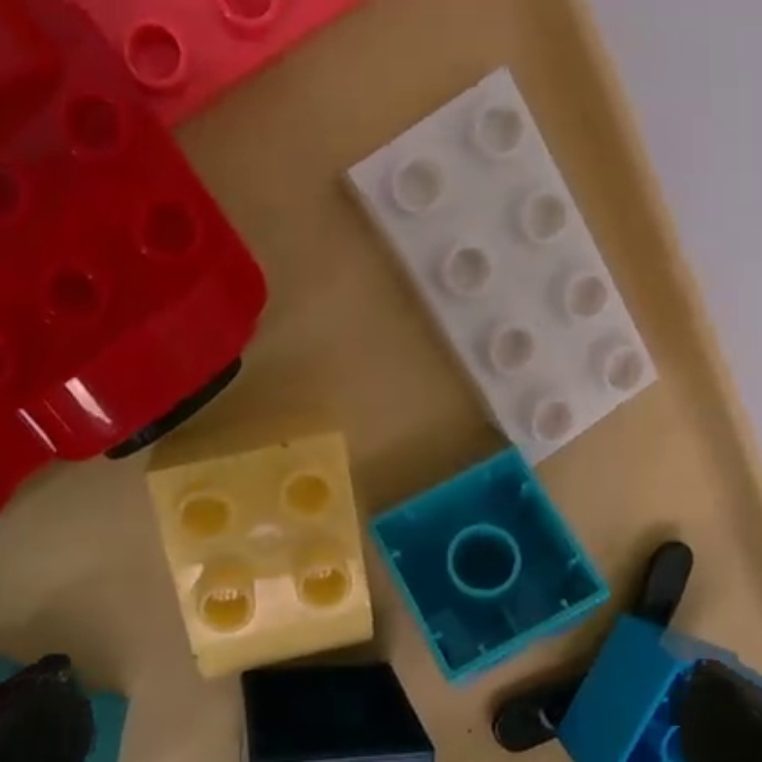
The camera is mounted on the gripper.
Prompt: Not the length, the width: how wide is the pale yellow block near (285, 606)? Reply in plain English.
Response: From the image, the width of the pale yellow block near (285, 606) is estimated at 0.032m.

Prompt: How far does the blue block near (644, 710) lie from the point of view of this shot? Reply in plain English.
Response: The camera is separated from the blue block near (644, 710) by 0.140m.

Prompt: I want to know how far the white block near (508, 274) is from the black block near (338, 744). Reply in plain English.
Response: Taking depth into account, the white block near (508, 274) and the black block near (338, 744) are 0.090m apart.

